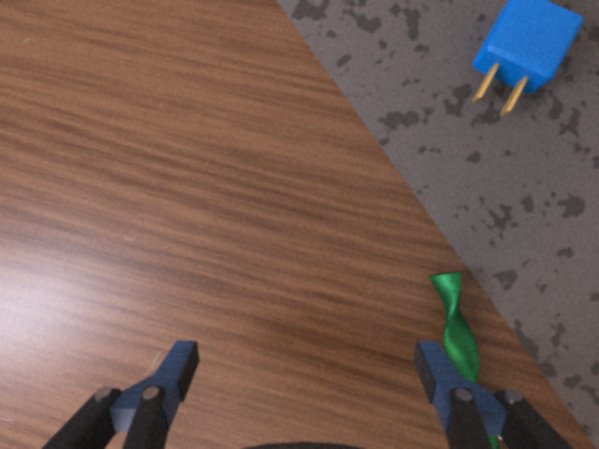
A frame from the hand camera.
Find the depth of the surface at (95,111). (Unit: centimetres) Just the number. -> 17.0
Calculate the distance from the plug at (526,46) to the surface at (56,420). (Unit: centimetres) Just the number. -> 26.1
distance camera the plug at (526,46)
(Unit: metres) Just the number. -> 0.138
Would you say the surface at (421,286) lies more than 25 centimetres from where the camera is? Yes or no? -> No
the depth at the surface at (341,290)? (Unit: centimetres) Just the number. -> 15.5
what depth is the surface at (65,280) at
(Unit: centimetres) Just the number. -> 16.6
